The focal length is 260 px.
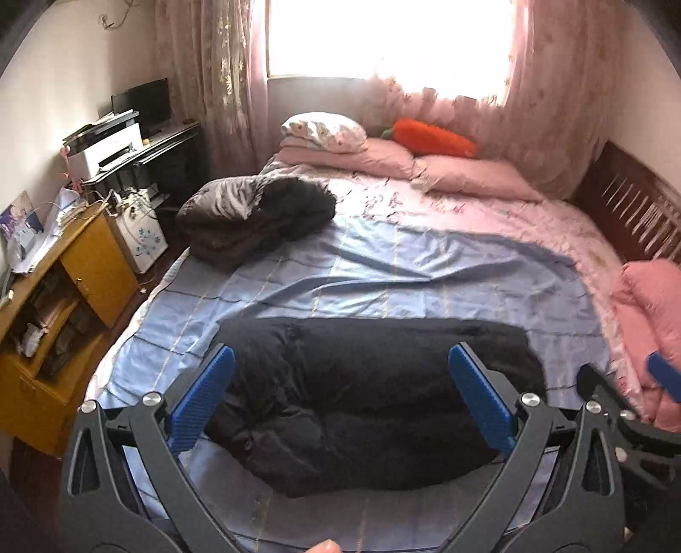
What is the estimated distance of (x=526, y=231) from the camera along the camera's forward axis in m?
0.86

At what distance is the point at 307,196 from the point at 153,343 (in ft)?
1.77

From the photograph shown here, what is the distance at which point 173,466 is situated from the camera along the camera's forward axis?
0.04 metres

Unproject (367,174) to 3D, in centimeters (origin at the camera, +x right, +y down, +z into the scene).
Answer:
(12.3, -44.5, 113.7)

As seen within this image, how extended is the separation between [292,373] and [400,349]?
0.520ft

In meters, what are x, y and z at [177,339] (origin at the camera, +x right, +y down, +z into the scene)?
(-0.365, 0.152, 0.491)

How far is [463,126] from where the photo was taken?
117.3 cm

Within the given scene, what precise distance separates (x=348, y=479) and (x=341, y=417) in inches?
3.85

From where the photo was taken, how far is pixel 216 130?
4.330 feet

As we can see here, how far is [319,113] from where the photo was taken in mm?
1133

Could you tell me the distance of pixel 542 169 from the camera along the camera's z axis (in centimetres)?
114.4

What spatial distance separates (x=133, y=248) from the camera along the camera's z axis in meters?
1.13

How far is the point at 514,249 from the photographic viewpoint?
764mm

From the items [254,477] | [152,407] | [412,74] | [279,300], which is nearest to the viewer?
[152,407]

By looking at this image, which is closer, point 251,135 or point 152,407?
point 152,407

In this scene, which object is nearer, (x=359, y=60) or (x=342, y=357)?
(x=342, y=357)

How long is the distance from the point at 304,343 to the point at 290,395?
8.1 centimetres

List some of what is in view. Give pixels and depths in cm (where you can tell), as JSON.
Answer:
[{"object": "blue sheet", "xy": [383, 272], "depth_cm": 66.7}, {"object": "orange carrot cushion", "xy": [434, 138], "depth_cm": 116.7}, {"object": "black puffy jacket", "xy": [366, 395], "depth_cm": 31.9}, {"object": "yellow cabinet", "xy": [55, 298]}]
